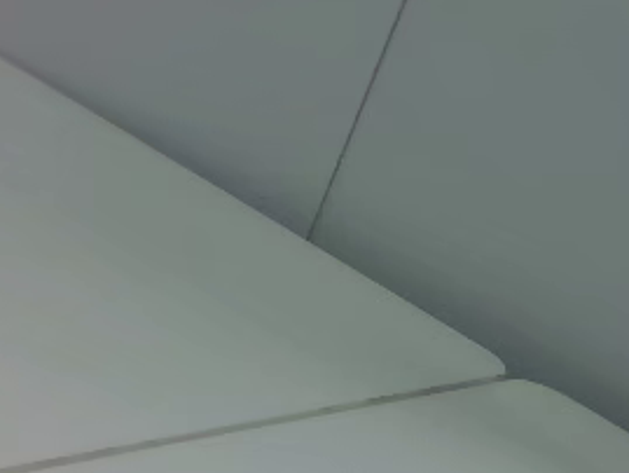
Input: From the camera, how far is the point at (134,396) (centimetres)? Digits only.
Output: 61.2
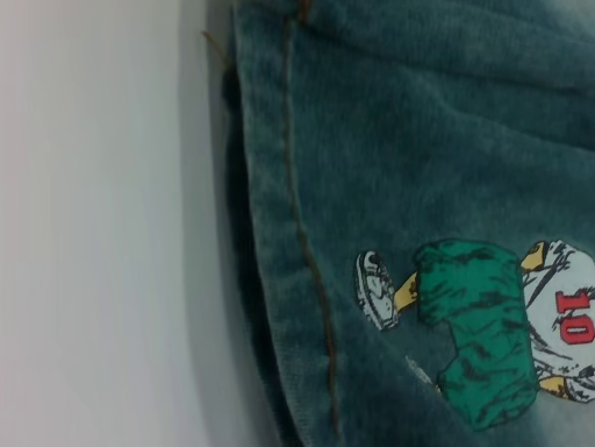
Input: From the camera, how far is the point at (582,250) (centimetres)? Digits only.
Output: 27.8
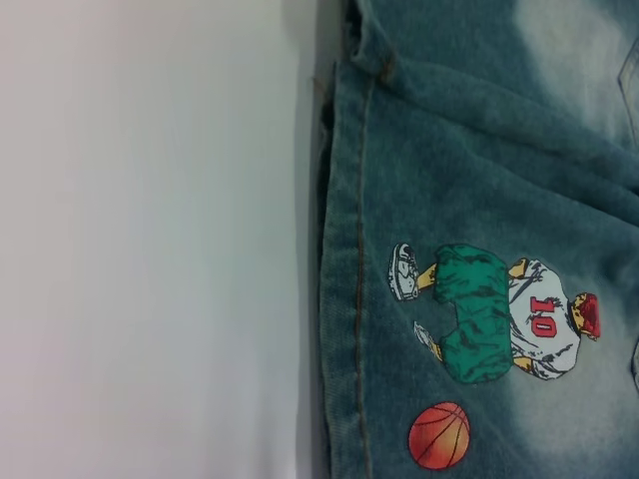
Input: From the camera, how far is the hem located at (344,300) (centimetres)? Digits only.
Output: 22.0
